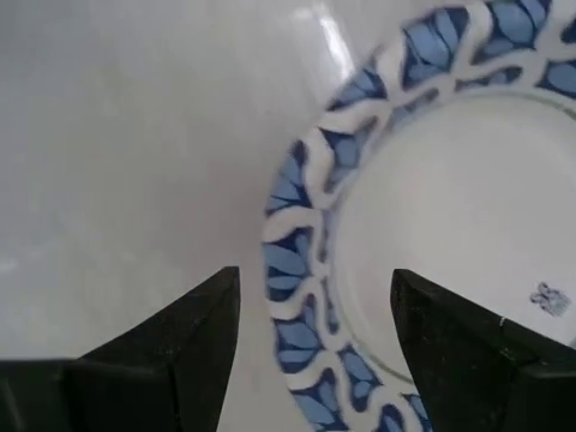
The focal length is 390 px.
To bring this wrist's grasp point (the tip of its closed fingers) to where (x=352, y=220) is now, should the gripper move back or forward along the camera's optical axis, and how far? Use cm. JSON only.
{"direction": "forward", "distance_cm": 6.2}

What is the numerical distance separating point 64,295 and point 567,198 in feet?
0.764

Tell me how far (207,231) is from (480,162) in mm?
124

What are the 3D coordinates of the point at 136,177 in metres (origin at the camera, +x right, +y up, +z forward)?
(-0.068, 0.017, 0.171)

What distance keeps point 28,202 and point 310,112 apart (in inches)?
5.18

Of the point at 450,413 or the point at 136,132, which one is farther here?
the point at 136,132

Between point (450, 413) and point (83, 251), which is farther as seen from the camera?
point (83, 251)

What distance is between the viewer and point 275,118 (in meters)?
0.169

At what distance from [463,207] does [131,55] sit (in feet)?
0.519

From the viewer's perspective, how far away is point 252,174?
0.173 meters

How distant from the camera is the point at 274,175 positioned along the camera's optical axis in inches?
6.82

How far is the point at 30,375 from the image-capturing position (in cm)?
3.4

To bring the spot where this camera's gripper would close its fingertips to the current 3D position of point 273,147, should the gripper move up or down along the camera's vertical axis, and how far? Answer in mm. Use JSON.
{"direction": "up", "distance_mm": 49}

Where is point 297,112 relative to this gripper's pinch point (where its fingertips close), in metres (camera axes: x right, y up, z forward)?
(-0.003, 0.064, 0.060)

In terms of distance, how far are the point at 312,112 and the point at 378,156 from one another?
34mm

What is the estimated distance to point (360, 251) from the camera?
0.572 feet

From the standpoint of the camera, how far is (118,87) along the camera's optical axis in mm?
164

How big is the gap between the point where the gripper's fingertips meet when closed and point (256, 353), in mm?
93

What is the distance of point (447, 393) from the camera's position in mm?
78

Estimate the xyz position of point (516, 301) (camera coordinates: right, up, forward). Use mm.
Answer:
(107, -40, 183)

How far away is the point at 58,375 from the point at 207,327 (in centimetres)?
4.0

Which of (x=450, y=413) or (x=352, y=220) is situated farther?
(x=352, y=220)

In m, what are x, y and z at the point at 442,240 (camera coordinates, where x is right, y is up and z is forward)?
(0.069, -0.011, 0.176)

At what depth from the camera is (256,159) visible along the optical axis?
172 millimetres

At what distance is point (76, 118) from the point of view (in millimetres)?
164
